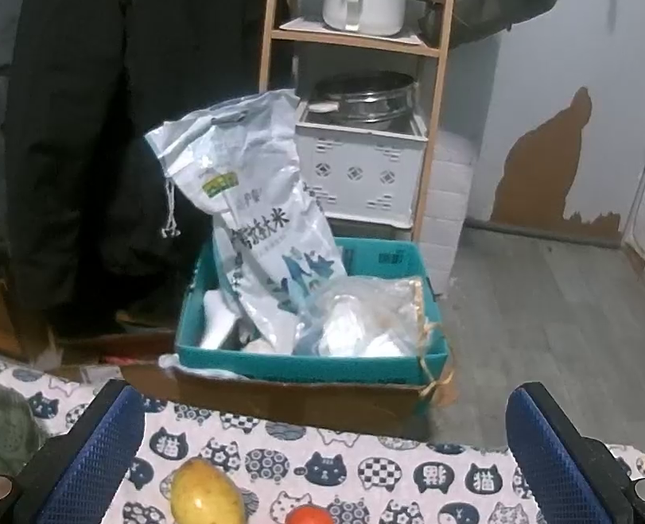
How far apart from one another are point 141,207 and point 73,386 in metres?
0.315

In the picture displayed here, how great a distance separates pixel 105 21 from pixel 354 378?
1.905 ft

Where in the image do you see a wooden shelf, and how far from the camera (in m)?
(355, 38), 0.738 m

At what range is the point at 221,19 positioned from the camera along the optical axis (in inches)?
28.22

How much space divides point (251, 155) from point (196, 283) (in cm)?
20.1

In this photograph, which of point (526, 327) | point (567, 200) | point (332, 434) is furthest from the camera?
point (567, 200)

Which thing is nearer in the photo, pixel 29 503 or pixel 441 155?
pixel 29 503

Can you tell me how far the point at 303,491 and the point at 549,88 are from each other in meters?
1.521

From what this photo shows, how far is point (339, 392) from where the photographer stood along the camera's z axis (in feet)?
2.067

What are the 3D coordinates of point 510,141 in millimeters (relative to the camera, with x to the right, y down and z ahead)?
(645, -415, 1568)

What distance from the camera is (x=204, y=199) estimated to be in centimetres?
59.9

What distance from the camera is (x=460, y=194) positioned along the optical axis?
46.80 inches

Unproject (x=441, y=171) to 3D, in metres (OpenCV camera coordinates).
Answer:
(0.287, -0.220, 1.155)

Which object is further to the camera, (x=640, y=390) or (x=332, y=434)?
(x=640, y=390)

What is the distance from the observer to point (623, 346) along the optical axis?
1.218 metres

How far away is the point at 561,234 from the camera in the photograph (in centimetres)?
173.2

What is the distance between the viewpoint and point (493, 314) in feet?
4.314

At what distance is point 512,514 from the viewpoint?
40.2cm
